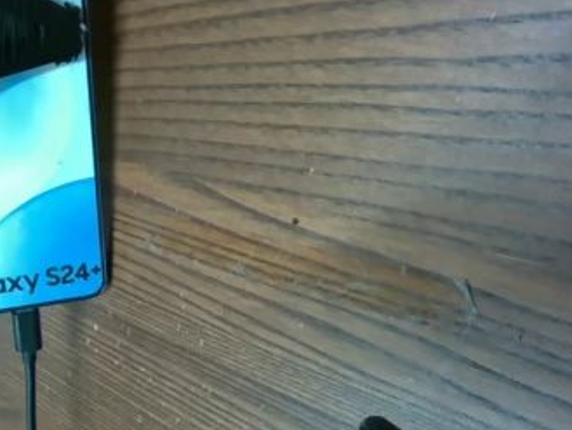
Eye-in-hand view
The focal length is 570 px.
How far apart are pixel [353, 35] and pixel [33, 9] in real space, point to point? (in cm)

about 11.1 cm

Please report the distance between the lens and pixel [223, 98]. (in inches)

about 8.4 in

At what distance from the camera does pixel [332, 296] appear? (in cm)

about 20.4 cm

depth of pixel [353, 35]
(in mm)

about 188 mm

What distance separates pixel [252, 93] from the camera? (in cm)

about 20.8 cm

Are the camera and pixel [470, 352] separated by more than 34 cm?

no

